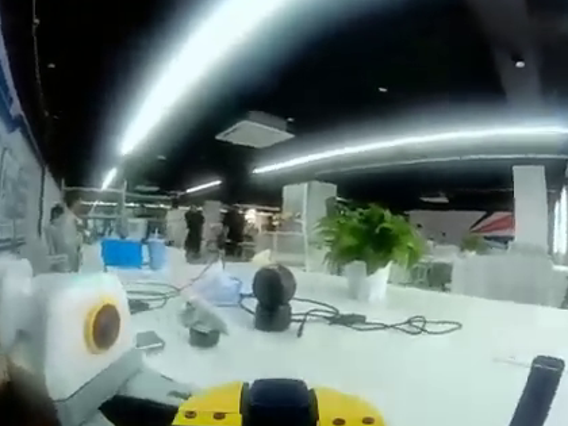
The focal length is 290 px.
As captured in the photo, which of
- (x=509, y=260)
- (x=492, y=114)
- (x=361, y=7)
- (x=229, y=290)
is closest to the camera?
(x=229, y=290)

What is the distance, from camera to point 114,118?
3.481 m

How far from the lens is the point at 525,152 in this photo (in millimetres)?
3400

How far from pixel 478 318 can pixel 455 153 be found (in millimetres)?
4411

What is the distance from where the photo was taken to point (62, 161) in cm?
430.5

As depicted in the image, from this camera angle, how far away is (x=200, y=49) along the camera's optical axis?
2275mm

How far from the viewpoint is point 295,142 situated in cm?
458.7

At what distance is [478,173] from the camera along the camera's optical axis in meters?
4.546

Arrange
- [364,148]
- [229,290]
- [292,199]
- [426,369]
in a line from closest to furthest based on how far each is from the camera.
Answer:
[426,369], [229,290], [364,148], [292,199]

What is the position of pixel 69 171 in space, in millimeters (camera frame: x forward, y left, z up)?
(4451, 4225, 979)

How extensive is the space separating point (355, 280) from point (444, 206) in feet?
18.079

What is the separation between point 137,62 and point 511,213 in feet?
20.732

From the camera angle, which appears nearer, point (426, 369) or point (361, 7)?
point (426, 369)

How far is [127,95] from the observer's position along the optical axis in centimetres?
298.0

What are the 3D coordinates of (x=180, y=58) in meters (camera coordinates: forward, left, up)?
(2.395, 1.010, 1.552)

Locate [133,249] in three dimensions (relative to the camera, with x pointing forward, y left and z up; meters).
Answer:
(1.207, 0.714, -0.155)

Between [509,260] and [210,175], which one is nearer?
[509,260]

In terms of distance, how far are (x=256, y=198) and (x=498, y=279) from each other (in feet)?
15.942

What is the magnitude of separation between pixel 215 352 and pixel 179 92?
3.355 metres

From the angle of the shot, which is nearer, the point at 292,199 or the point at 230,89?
the point at 230,89

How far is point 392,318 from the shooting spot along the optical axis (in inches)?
25.78

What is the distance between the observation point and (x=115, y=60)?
229.6 cm

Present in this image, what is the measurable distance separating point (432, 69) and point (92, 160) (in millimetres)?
5838
